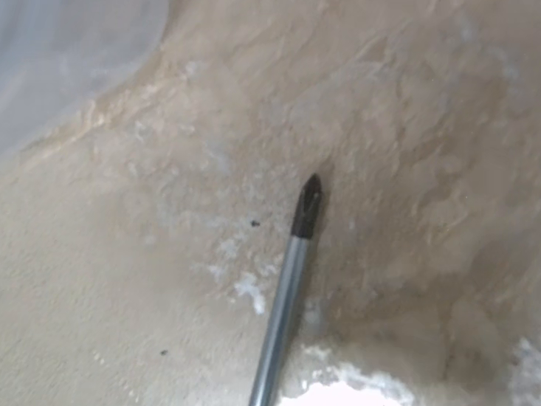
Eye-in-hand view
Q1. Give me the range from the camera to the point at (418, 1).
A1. 0.097 meters.

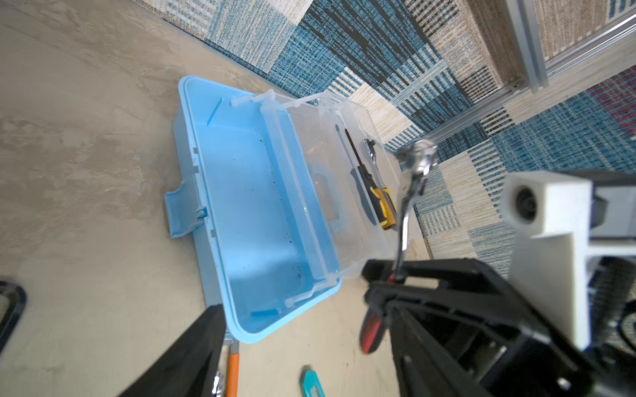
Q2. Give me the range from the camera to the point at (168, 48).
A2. 0.338 meters.

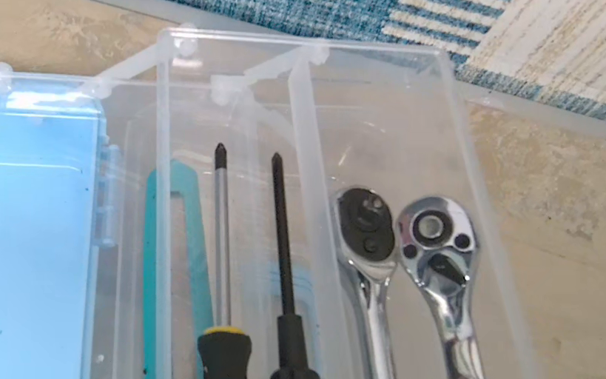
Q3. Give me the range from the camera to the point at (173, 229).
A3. 0.185 meters.

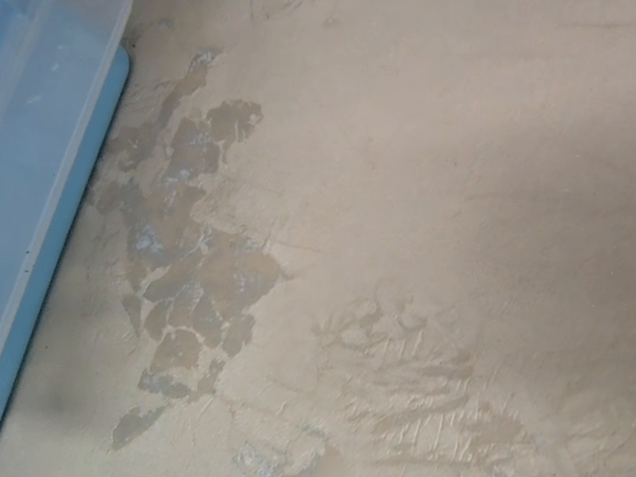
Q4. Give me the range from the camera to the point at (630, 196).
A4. 0.163 meters.

